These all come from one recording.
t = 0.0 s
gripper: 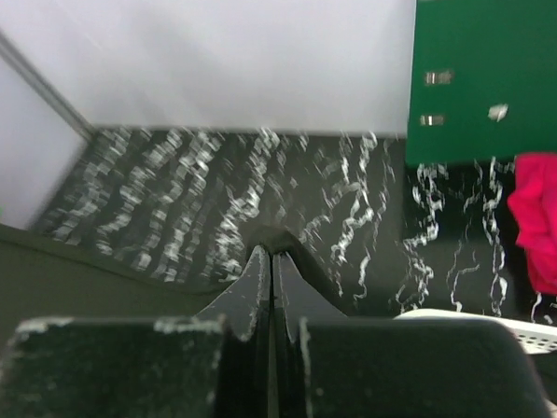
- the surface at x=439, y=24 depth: 44 centimeters
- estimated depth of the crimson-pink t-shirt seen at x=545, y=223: 49 centimeters
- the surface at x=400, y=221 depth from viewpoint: 61 centimeters
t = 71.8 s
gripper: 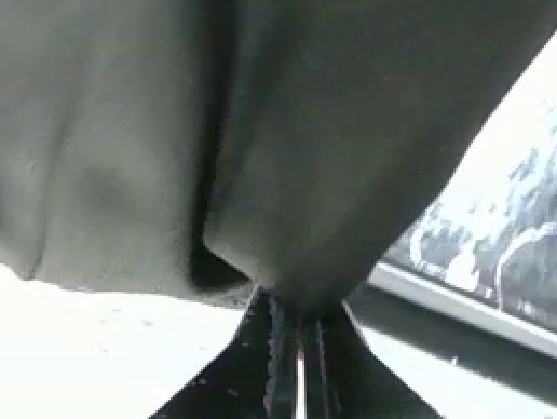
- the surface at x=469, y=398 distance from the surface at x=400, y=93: 14 centimeters
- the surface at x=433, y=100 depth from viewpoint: 13 centimeters
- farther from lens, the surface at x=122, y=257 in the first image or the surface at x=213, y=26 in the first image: the surface at x=122, y=257 in the first image
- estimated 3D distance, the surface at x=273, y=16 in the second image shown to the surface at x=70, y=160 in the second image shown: 6 centimeters
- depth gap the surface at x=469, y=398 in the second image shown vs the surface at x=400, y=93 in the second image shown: 12 centimeters
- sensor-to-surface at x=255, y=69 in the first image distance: 67 centimeters
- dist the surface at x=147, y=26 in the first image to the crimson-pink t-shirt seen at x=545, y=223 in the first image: 70 centimeters
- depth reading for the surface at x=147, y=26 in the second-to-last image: 64 centimeters
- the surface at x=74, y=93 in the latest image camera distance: 16 centimeters
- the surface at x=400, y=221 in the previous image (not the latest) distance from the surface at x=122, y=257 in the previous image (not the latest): 53 centimeters
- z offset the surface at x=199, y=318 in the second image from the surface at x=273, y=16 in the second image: 15 centimeters
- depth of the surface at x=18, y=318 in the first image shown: 31 centimeters
